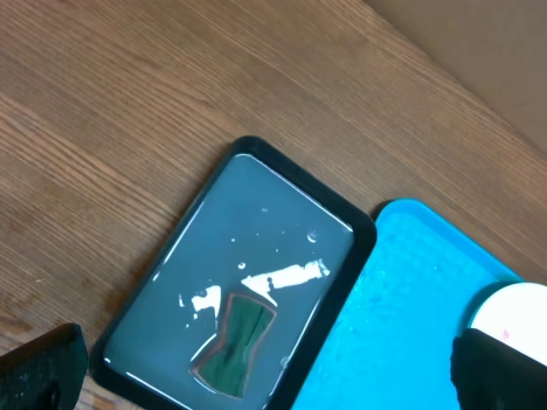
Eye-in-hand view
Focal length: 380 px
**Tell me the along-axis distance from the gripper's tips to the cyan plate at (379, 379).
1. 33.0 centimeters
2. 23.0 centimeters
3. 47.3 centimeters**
2.

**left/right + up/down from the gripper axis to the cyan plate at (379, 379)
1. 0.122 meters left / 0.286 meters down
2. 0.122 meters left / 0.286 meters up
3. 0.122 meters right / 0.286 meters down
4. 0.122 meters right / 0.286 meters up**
3.

